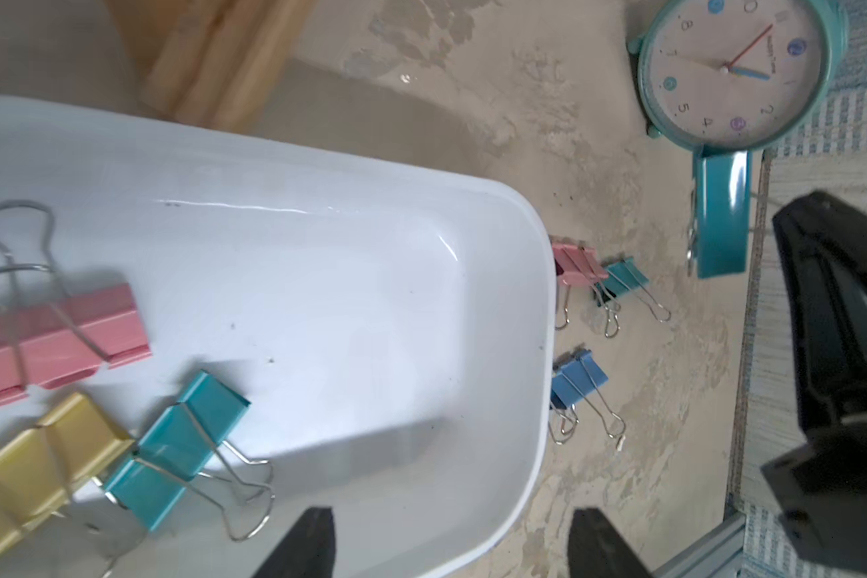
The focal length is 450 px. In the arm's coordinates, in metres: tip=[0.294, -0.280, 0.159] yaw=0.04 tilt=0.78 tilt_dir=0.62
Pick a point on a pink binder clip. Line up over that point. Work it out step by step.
Pink binder clip: at (48, 344)
Where the gripper would land: (262, 380)
Error right in the picture ≈ -0.069 m
Error up in the picture ≈ 0.026 m
Picture right, in the arm's axes = (cos(yaw), sin(yaw)) = (cos(0.04), sin(0.04)) = (0.999, 0.040)
Picture up, in the arm's axes = (-sin(yaw), cos(yaw)) = (-0.040, 0.999)
Move = error right × picture right + error up × picture up = -0.069 × (0.999, 0.040) + 0.026 × (-0.040, 0.999) = (-0.070, 0.023) m
Goal = tip + move = (0.294, -0.280) + (-0.070, 0.023) = (0.224, -0.257) m
Distance to move = √((-0.070)² + 0.023²) = 0.074 m
Lined up before moving (within 0.02 m)? 0.074 ≥ 0.02, so no
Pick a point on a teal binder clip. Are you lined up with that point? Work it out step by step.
Teal binder clip: at (146, 485)
Where the gripper would land: (262, 380)
Error right in the picture ≈ -0.045 m
Error up in the picture ≈ -0.027 m
Picture right, in the arm's axes = (cos(yaw), sin(yaw)) = (cos(0.04), sin(0.04)) = (0.999, 0.040)
Picture up, in the arm's axes = (-sin(yaw), cos(yaw)) = (-0.040, 0.999)
Move = error right × picture right + error up × picture up = -0.045 × (0.999, 0.040) + (-0.027) × (-0.040, 0.999) = (-0.044, -0.029) m
Goal = tip + move = (0.294, -0.280) + (-0.044, -0.029) = (0.250, -0.309) m
Distance to move = √((-0.044)² + (-0.029)²) = 0.053 m
Lined up (within 0.02 m)? 0.053 ≥ 0.02, so no
